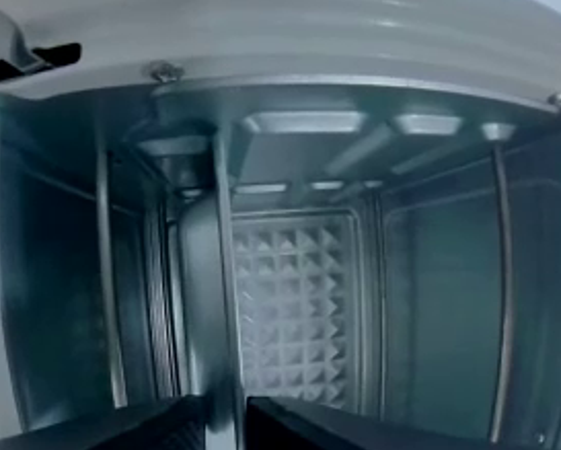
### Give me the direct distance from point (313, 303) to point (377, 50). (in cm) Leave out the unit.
28.2

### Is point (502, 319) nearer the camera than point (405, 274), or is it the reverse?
point (502, 319)

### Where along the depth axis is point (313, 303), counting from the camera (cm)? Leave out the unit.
32.4

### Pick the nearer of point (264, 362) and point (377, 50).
point (377, 50)

